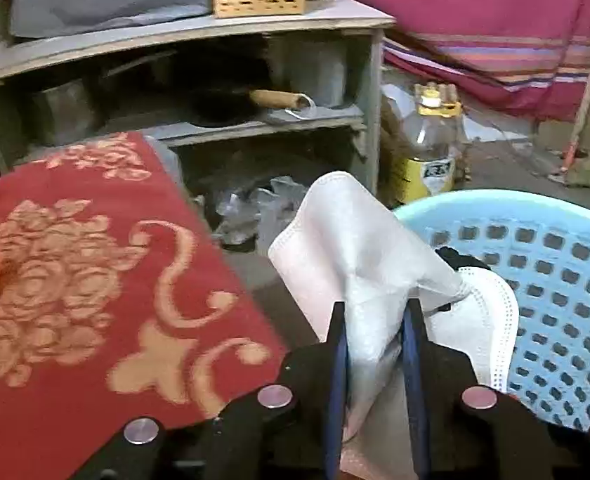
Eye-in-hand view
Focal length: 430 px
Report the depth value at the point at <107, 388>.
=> 7.8 inches
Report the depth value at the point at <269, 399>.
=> 3.1 inches
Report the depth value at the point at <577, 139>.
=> 46.8 inches
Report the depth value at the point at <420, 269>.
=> 5.0 inches
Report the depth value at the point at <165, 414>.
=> 7.4 inches
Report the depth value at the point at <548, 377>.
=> 12.9 inches
